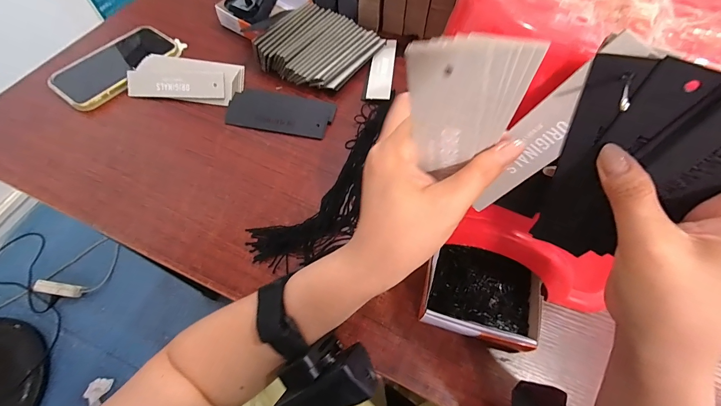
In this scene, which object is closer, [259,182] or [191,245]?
[191,245]

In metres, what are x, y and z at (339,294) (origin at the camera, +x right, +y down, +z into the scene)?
(-0.013, 0.055, 0.200)

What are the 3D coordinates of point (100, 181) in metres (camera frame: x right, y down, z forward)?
(-0.286, -0.024, 0.364)

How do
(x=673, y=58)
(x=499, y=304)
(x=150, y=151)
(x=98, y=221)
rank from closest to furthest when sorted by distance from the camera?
(x=673, y=58), (x=499, y=304), (x=98, y=221), (x=150, y=151)

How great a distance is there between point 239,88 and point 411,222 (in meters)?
0.362

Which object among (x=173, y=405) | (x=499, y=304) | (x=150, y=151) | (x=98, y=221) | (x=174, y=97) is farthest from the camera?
(x=174, y=97)

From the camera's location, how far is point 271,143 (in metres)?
0.415

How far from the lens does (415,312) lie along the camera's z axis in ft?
1.021

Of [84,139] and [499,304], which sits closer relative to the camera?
[499,304]

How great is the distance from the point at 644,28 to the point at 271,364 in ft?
0.993

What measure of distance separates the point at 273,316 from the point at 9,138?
43.3cm

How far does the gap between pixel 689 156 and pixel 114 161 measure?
1.596 feet

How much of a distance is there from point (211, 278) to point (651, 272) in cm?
33.4

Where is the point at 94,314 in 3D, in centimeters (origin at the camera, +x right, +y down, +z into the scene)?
(-82.7, 34.6, 102.6)

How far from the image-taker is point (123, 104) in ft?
1.413

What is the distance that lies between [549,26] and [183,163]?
1.239 ft

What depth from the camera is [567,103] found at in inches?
6.85

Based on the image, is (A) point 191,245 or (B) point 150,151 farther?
(B) point 150,151

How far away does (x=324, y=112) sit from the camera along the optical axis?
422mm

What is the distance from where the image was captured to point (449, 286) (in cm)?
31.7

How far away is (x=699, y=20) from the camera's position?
0.185m

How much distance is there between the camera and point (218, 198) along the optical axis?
37.0 centimetres

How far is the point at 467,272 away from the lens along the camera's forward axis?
0.325 meters
